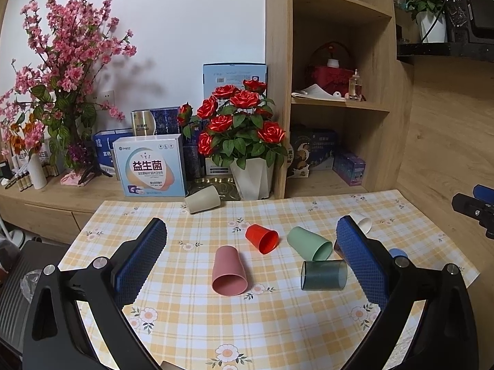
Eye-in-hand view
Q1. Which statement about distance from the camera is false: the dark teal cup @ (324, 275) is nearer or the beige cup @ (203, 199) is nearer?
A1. the beige cup is nearer

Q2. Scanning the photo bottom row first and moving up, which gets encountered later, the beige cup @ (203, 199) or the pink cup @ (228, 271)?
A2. the beige cup

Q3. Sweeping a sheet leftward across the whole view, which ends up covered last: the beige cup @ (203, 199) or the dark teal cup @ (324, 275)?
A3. the beige cup

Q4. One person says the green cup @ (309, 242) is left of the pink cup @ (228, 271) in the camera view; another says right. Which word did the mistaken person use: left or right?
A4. left

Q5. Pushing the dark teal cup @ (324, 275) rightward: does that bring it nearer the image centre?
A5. no

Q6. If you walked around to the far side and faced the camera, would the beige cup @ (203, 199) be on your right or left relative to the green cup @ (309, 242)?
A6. right

